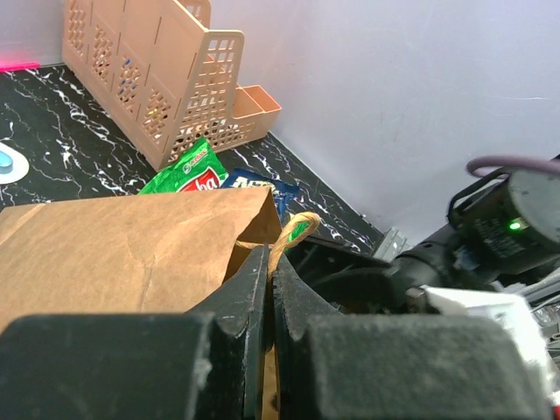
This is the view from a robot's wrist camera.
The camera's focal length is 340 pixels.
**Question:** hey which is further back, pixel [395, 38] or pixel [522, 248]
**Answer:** Pixel [395, 38]

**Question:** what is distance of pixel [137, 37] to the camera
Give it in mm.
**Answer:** 512 millimeters

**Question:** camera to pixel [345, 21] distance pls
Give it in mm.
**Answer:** 700 millimeters

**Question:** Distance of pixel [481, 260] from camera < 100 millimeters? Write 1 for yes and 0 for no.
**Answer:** 0

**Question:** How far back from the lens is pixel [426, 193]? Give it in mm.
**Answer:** 768 millimeters

